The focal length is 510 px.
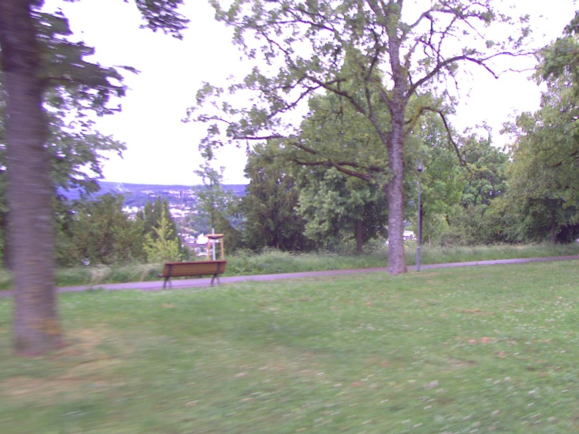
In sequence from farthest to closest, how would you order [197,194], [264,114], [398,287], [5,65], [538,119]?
[538,119], [197,194], [264,114], [398,287], [5,65]

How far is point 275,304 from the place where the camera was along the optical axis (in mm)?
8597

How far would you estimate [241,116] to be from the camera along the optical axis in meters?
15.8

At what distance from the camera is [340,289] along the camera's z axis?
10.1 metres

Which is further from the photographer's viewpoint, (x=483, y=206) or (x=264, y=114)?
(x=483, y=206)

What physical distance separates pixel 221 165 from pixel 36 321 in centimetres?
1544

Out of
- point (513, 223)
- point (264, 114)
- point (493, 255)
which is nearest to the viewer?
point (264, 114)

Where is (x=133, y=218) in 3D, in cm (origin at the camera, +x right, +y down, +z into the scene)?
(-1205, 17, 4210)

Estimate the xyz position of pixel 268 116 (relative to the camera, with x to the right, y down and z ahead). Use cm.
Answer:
(-60, -303, 1641)

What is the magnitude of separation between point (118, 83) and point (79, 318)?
3554 millimetres

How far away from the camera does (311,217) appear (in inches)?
1074

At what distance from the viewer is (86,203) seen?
19.4 metres

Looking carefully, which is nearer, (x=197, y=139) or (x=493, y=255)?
(x=197, y=139)

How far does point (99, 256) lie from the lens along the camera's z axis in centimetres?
3983

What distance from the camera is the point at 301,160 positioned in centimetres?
1652

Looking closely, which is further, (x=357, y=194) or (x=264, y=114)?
(x=357, y=194)

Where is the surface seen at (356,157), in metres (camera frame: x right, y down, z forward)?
(1.83, -1.55, 13.68)

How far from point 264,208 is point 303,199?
635 cm

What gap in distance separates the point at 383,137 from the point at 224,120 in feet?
15.2

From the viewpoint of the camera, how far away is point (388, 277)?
12169mm

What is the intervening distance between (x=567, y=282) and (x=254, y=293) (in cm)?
690

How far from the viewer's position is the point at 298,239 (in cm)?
3219

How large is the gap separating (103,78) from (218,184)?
16106mm
